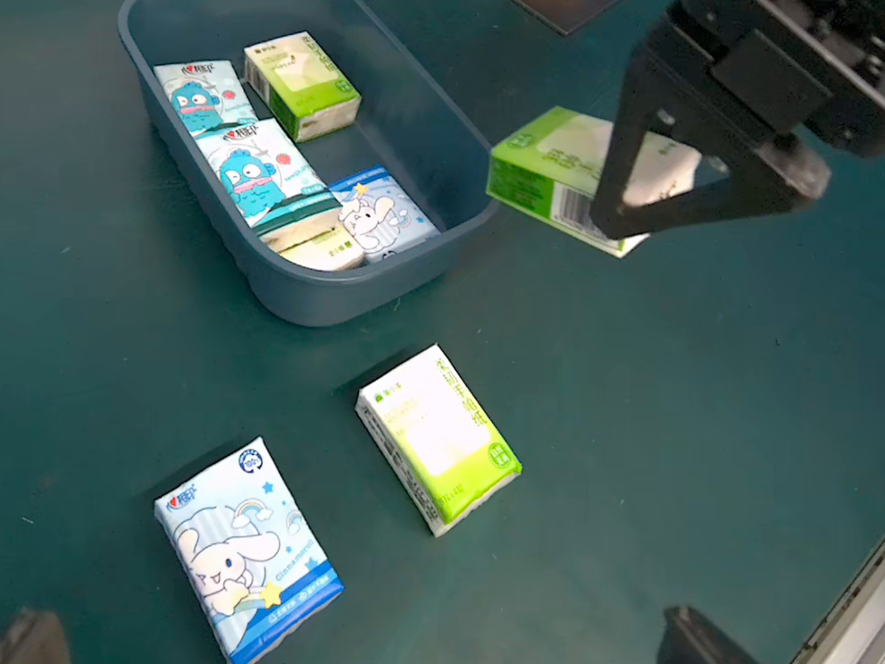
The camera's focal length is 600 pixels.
From the point of view of a person staring straight into this camera, is the lime green pack near (301,83) toward their left or right?
Right
Is the strip of image to the left of the lime green pack near (301,83) wider than the strip to its right?
No
